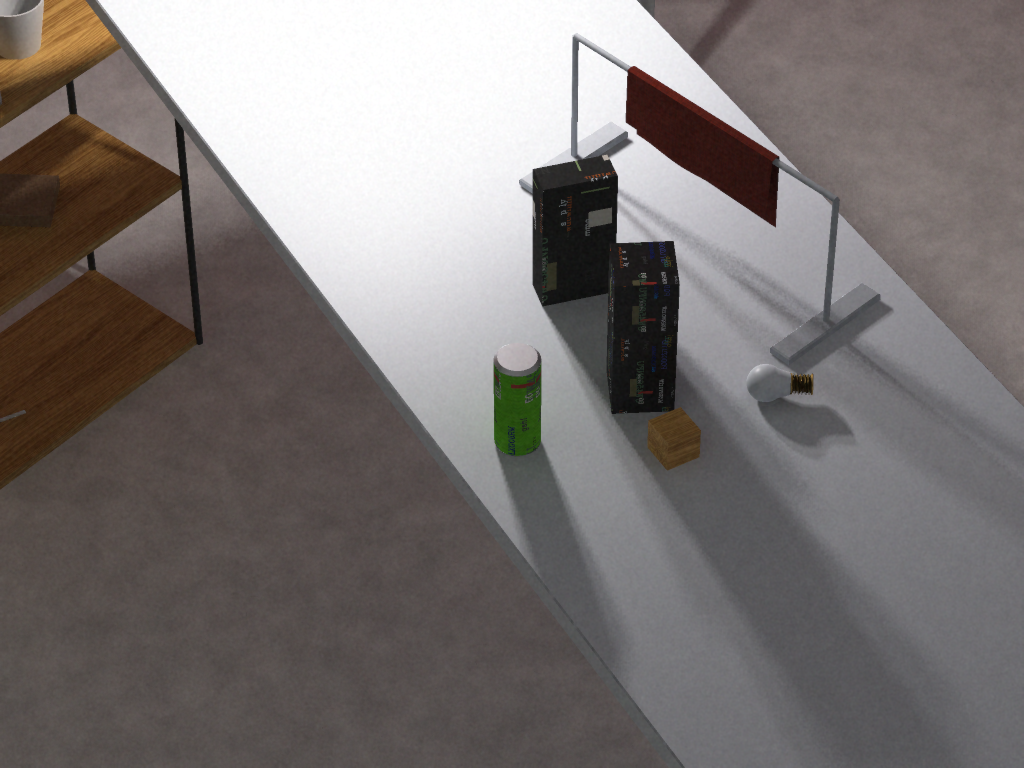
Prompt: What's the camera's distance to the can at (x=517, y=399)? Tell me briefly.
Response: It's roughly 3.74 m from the lens.

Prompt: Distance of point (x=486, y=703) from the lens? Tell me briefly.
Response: 4.67 m or so.

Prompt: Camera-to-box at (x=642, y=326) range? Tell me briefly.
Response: It's 3.76 m away.

